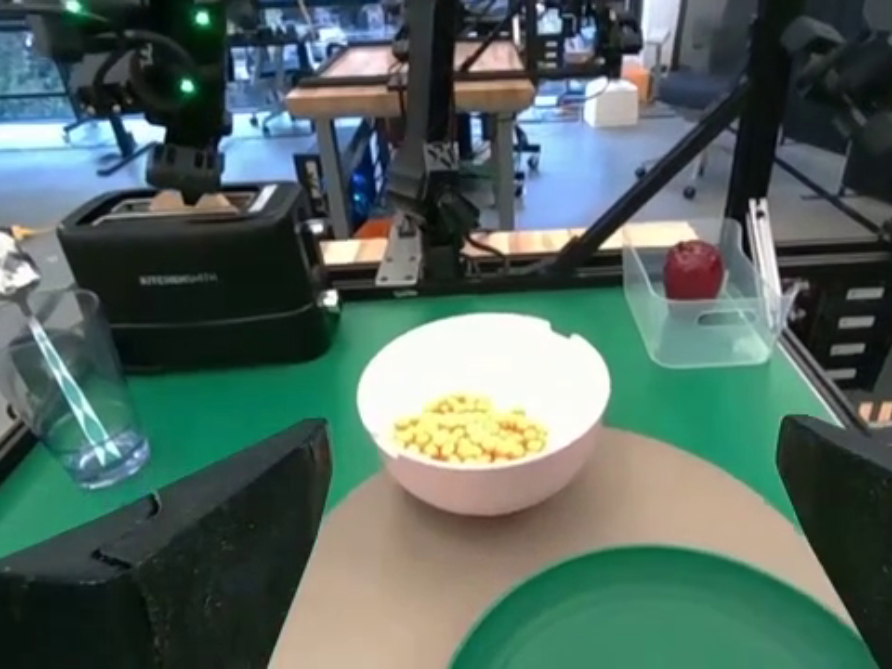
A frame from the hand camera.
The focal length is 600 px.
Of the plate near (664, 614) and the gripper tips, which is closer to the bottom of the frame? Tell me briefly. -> The plate near (664, 614) is closer to the bottom edge than the gripper tips.
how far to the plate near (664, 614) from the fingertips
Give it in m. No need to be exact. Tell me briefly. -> It's 0.31 m.
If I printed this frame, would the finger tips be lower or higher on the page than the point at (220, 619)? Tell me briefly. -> The finger tips are higher in the frame.
